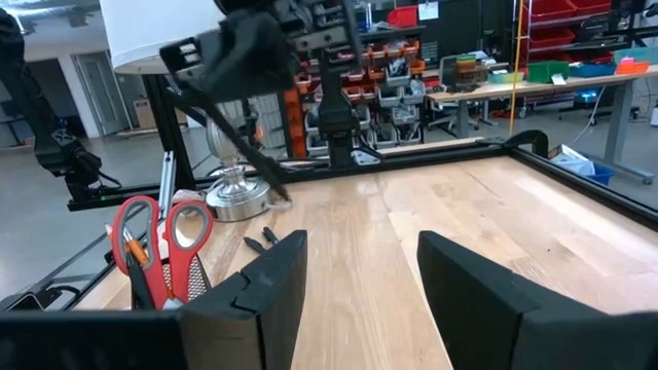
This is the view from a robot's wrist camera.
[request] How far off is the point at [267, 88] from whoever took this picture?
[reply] 26.2 cm
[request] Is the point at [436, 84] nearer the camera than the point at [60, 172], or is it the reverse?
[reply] the point at [60, 172]
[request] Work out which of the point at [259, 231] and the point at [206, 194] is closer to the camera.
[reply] the point at [259, 231]
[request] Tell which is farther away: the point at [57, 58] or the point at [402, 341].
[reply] the point at [57, 58]
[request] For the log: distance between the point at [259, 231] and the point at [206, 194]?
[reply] 18.9 cm
